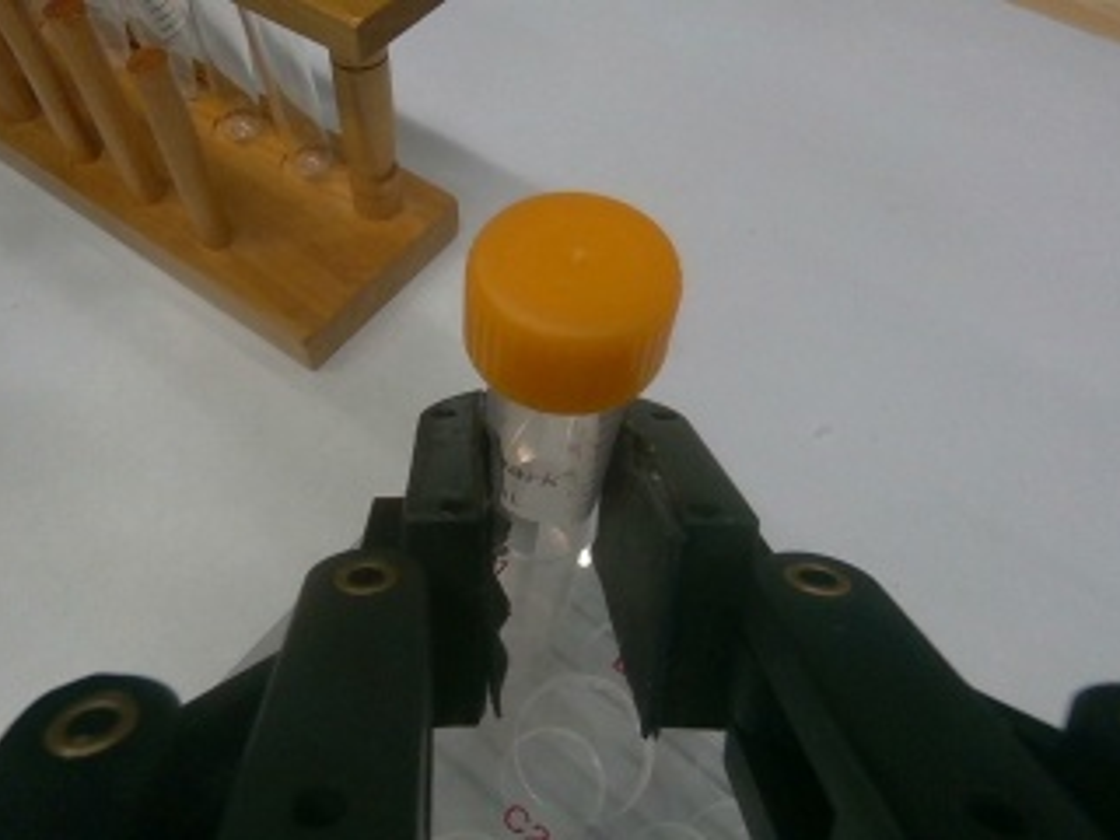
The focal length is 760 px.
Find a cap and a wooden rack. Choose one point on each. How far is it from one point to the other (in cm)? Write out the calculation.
Cap: at (572, 260), depth ≈ 5.9 cm
Wooden rack: at (299, 250), depth ≈ 21.6 cm
Offset across the image ≈ 6.7 cm
Depth offset = 21.6 − 5.9 = 15.7 cm
Straight-line distance = √(offset across the image² + depth offset²) = √(6.7² + 15.7²) = 17.1 cm
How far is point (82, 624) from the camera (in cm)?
17.3
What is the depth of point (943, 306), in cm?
22.9
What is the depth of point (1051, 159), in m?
0.266
